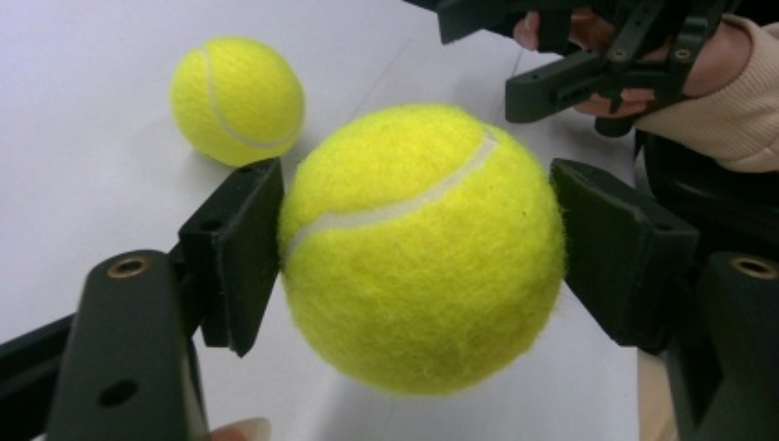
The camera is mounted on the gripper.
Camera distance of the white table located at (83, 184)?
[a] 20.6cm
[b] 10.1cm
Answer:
[a]
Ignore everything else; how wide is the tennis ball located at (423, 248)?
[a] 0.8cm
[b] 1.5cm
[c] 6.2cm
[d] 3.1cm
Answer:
[c]
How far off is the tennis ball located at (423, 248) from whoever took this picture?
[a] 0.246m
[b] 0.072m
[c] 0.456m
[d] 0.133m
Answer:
[b]
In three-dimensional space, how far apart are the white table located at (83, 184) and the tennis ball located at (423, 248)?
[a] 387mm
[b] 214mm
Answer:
[b]
